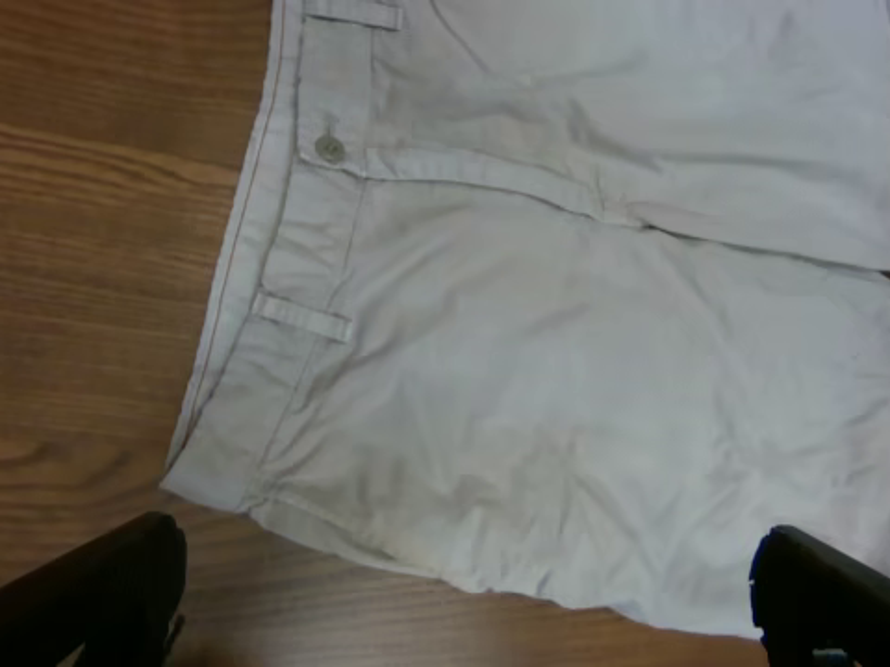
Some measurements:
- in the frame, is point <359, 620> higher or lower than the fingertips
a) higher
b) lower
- b
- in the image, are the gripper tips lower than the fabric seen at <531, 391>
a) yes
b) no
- a
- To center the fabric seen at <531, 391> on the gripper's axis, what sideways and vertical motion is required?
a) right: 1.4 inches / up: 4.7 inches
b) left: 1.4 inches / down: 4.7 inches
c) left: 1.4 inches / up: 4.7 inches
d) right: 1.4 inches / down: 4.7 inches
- d
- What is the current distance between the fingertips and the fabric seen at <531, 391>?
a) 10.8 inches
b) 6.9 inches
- a
